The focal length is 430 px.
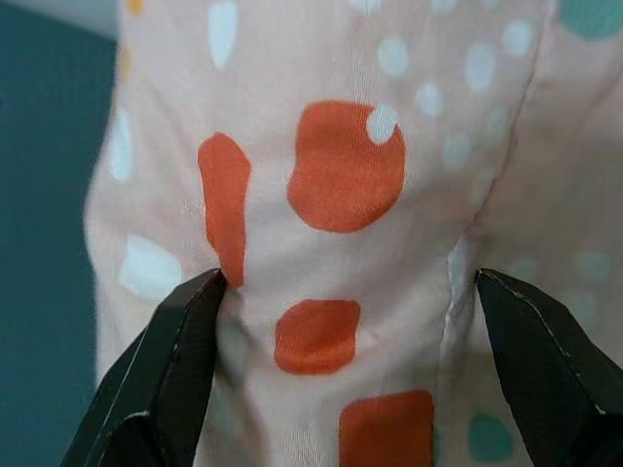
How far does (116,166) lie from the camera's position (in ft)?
0.341

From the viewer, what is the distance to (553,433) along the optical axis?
0.249ft

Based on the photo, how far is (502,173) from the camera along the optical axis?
9.7cm

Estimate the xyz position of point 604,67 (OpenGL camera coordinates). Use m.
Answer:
(0.067, 0.038, -0.096)

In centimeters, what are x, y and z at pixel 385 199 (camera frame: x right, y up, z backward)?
(1.4, 0.7, -8.3)

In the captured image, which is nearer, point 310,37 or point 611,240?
point 310,37

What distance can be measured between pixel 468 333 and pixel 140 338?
73mm

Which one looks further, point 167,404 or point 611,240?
point 611,240

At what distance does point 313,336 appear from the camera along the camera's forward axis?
0.092 metres

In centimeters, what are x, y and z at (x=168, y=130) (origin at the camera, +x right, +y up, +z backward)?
(-3.5, 2.5, -10.6)

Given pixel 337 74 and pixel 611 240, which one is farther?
pixel 611 240

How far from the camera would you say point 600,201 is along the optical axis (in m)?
0.106

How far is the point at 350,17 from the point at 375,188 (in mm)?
31

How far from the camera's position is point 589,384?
0.068 meters

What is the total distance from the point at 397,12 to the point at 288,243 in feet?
0.157

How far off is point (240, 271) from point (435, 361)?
0.162 ft

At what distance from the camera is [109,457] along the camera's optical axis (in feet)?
0.205

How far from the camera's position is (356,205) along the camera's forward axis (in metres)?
0.082

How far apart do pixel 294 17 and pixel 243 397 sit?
80mm

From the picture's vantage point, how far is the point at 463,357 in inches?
4.01
